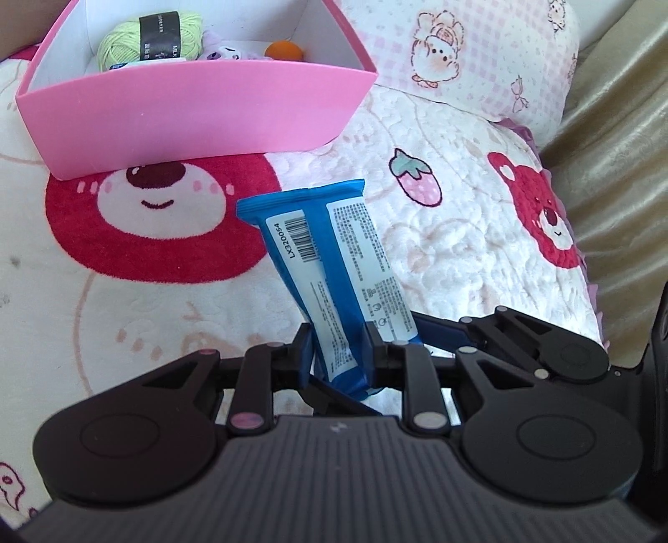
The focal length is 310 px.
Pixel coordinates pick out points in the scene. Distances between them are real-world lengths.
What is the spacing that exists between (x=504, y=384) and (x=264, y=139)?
0.851 feet

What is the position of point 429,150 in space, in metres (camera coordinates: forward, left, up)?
(0.372, -0.118, 0.137)

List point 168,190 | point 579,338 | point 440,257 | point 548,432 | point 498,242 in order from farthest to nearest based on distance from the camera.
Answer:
point 498,242 → point 440,257 → point 168,190 → point 579,338 → point 548,432

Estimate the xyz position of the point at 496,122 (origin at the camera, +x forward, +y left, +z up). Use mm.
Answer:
(496, -302, 257)

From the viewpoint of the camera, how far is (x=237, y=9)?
0.273 metres

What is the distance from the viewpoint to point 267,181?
27.0cm

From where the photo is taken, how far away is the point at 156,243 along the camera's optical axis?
0.206 metres

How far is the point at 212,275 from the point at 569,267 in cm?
51.7

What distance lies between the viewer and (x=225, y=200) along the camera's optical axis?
244 millimetres

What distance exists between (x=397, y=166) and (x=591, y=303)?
43.0cm

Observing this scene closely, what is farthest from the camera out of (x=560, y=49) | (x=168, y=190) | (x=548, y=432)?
(x=560, y=49)

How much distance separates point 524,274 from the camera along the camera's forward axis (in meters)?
0.359

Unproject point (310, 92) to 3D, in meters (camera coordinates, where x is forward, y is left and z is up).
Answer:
(0.221, 0.021, 0.129)

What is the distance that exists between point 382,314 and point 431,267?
0.474ft

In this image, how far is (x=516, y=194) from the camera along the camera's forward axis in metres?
0.420

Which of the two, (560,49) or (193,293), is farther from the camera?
(560,49)

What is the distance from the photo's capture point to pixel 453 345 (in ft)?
0.554

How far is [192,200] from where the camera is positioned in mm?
231

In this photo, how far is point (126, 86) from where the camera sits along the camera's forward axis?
144 millimetres

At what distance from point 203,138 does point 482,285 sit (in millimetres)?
308

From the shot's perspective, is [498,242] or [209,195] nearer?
[209,195]

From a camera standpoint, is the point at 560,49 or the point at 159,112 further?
the point at 560,49

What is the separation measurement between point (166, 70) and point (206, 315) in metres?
0.169
